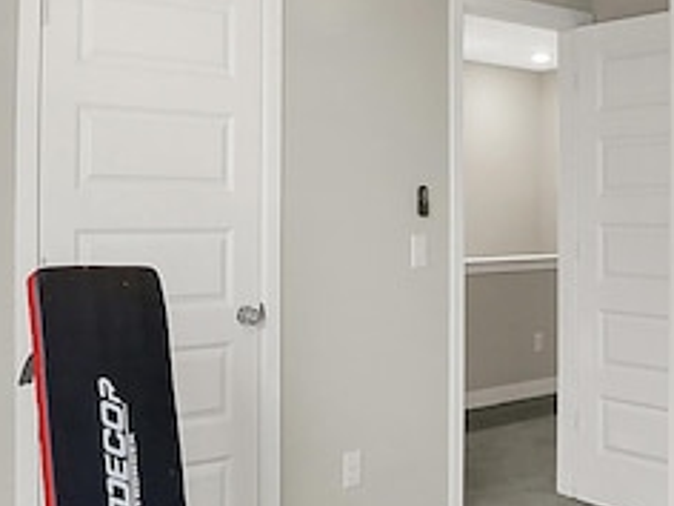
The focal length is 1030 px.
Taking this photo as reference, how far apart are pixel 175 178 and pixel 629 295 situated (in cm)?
214

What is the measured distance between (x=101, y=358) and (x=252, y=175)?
1343mm

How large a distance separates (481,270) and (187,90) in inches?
147

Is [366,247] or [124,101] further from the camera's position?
[366,247]

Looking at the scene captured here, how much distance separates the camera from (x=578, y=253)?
15.2ft

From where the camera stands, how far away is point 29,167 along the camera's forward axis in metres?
2.94

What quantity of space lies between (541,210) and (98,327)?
579 cm

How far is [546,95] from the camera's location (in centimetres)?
771

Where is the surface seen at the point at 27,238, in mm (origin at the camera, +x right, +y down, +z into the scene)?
(-908, -43, 2935)

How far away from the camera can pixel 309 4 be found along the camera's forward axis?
3.62 m

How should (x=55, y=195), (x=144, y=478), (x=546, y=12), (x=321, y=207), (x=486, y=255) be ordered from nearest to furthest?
(x=144, y=478)
(x=55, y=195)
(x=321, y=207)
(x=546, y=12)
(x=486, y=255)

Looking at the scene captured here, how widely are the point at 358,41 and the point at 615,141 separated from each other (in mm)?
1359

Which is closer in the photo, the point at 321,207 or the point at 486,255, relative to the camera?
the point at 321,207

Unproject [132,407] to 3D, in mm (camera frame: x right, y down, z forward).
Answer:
(-458, 343, 2265)

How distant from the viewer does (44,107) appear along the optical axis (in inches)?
117

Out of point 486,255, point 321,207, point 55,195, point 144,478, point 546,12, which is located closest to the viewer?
point 144,478

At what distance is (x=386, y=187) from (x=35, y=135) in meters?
1.42

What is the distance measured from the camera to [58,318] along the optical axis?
220 cm

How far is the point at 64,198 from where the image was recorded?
119 inches

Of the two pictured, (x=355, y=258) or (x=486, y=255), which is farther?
(x=486, y=255)

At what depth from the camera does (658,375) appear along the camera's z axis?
4342 millimetres

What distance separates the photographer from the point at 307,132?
11.9 ft

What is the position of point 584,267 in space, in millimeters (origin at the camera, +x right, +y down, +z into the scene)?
(1073, 60, 4602)
